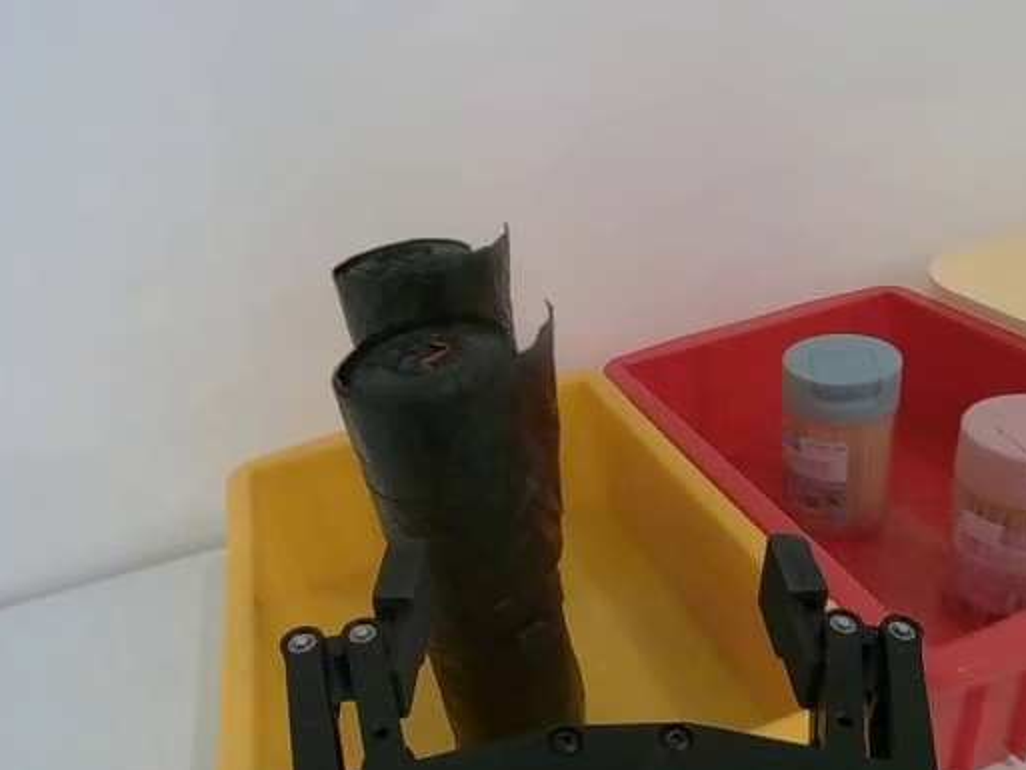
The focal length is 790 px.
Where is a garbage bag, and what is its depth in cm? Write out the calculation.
Location: (461, 539)
Endpoints: (372, 496), (561, 481)
Apparent size = sqrt((561 - 372)^2 + (496 - 481)^2) = 190 px
Physical size ≈ 5.1 cm
Distance = focal length * physical size / apparent size = 790 * 5.1 / 190 = 21.2 cm
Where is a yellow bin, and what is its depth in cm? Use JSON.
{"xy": [253, 657], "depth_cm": 25.4}
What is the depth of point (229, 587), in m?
0.286
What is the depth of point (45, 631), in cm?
39.2
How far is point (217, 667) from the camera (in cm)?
35.4
